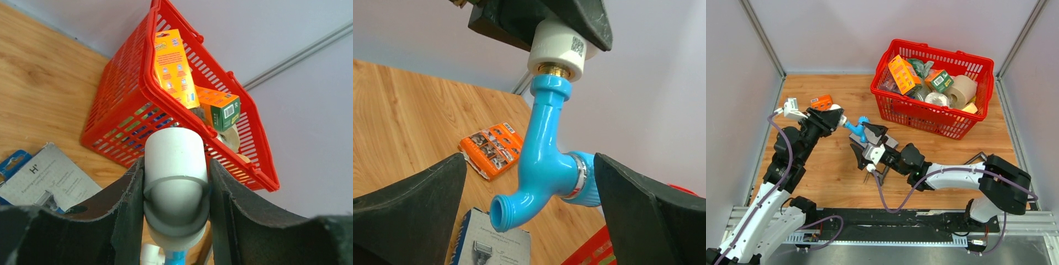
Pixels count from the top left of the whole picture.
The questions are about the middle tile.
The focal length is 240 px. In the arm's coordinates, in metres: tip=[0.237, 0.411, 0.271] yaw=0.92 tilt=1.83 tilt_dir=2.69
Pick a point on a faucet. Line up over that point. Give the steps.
Faucet: at (543, 170)
Going straight down, the gripper lands at: (522, 159)
Error right in the image ≈ 0.006 m
Error up in the image ≈ -0.017 m
Image right, in the arm's axes = (cos(yaw), sin(yaw)) = (cos(0.92), sin(0.92)) = (0.606, 0.796)
Image up, in the arm's axes = (-sin(yaw), cos(yaw)) = (-0.796, 0.606)
Move = error right × image right + error up × image up = 0.006 × (0.606, 0.796) + (-0.017) × (-0.796, 0.606) = (0.017, -0.006) m
Target = tip + move = (0.237, 0.411) + (0.017, -0.006) = (0.254, 0.405) m
Distance to move = √(0.017² + (-0.006)²) = 0.018 m
Lined up before moving (within 0.02 m)? 0.018 < 0.02, so yes
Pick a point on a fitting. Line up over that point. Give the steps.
Fitting: at (559, 50)
Going straight down, the gripper lands at: (522, 159)
Error right in the image ≈ -0.018 m, ignoring height (the point only appears right of the landing spot because of the viewpoint)
Error up in the image ≈ 0.029 m
Image right, in the arm's axes = (cos(yaw), sin(yaw)) = (cos(0.92), sin(0.92)) = (0.606, 0.796)
Image up, in the arm's axes = (-sin(yaw), cos(yaw)) = (-0.796, 0.606)
Move = error right × image right + error up × image up = -0.018 × (0.606, 0.796) + 0.029 × (-0.796, 0.606) = (-0.034, 0.003) m
Target = tip + move = (0.237, 0.411) + (-0.034, 0.003) = (0.203, 0.414) m
Distance to move = √((-0.034)² + 0.003²) = 0.034 m
Lined up before moving (within 0.02 m)? 0.034 ≥ 0.02, so no
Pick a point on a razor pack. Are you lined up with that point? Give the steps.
Razor pack: at (494, 243)
Going straight down, the gripper lands at: (522, 159)
Error right in the image ≈ 0.094 m, ignoring height (the point only appears left of the landing spot because of the viewpoint)
Error up in the image ≈ 0.093 m, ignoring height (the point only appears below the landing spot because of the viewpoint)
Image right, in the arm's axes = (cos(yaw), sin(yaw)) = (cos(0.92), sin(0.92)) = (0.606, 0.796)
Image up, in the arm's axes = (-sin(yaw), cos(yaw)) = (-0.796, 0.606)
Move = error right × image right + error up × image up = 0.094 × (0.606, 0.796) + 0.093 × (-0.796, 0.606) = (-0.017, 0.131) m
Target = tip + move = (0.237, 0.411) + (-0.017, 0.131) = (0.220, 0.542) m
Distance to move = √((-0.017)² + 0.131²) = 0.132 m
Lined up (within 0.02 m)? 0.132 ≥ 0.02, so no
